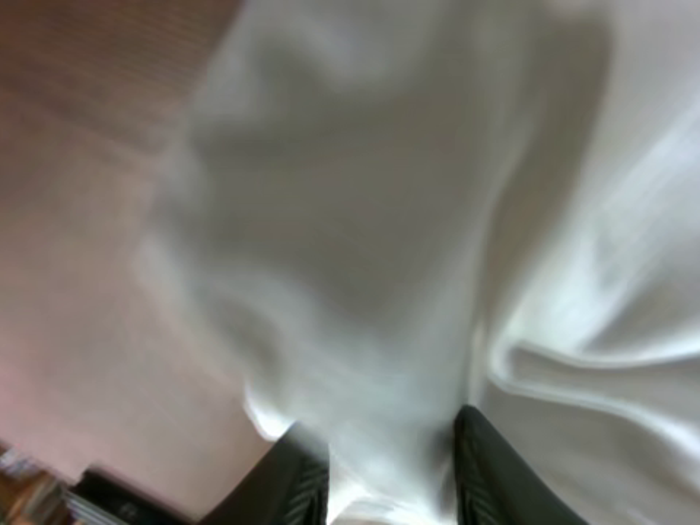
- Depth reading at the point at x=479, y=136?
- approximately 101 millimetres
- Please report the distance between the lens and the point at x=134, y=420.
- approximately 285 millimetres
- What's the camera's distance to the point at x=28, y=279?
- approximately 234 millimetres
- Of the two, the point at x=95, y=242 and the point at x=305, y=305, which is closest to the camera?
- the point at x=305, y=305
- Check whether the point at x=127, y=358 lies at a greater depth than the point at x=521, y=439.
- yes
